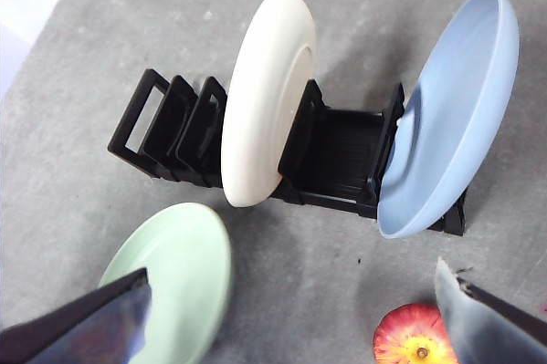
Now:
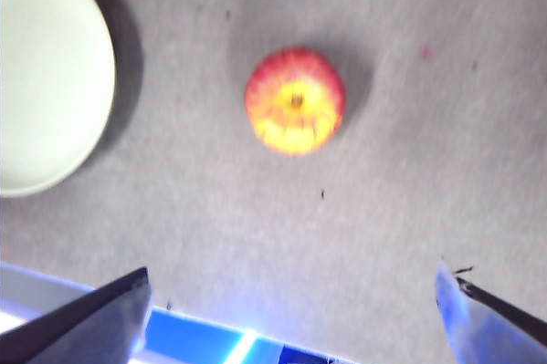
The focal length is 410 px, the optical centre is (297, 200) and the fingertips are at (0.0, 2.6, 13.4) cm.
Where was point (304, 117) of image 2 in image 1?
out of view
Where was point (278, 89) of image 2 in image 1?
[405, 341]
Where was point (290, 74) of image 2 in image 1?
[416, 329]
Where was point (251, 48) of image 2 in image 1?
[379, 298]
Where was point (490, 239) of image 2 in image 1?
out of view
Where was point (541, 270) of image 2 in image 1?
out of view
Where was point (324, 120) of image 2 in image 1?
out of view
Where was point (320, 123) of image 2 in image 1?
out of view
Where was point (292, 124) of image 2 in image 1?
out of view
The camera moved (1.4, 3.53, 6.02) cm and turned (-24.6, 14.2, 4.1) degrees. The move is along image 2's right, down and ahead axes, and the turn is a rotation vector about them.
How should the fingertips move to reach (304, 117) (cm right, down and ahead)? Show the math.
In image 1: out of view, so can't triangulate
Estimated depth ≈ 27.0 cm
Right of the camera = (x − centre x) × depth ÷ focal length = (304 − 297) × 27.0 ÷ 410 = 0.5 cm
Down from the camera = (y − centre y) × depth ÷ focal length = (117 − 200) × 27.0 ÷ 410 = -5.5 cm
Offset = (right, down, depth) − fingertips = (0.5, -5.5, 27.0) − (0.0, 2.6, 13.4) = (0.5, -8.1, 13.6) cm
Between the fingers? no
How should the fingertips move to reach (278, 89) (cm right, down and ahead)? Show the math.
In image 1: (405, 341)
Lens distortion: small
Without the rotation = (405, 341) rotated by (24.6, -14.2, -4.1) degrees = (300, 154)
Parallax in y = 154 − 89 = 65 px
Pixels from centre = 154 − 200 = -46 px
Depth = (focal length × move down − pixels from centre × move ahead) ÷ parallax = (410 × 3.53 − (-46) × 6.02) ÷ 65 = (1447.3 − (-276.92)) ÷ 65 = 1724.22 ÷ 65 = 26.5 cm
Right of the camera = (x − centre x) × depth ÷ focal length = (278 − 297) × 26.5 ÷ 410 = -1.2 cm
Down from the camera = (y − centre y) × depth ÷ focal length = (89 − 200) × 26.5 ÷ 410 = -7.2 cm
Offset = (right, down, depth) − fingertips = (-1.2, -7.2, 26.5) − (0.0, 2.6, 13.4) = (-1.2, -9.8, 13.1) cm
Between the fingers? no
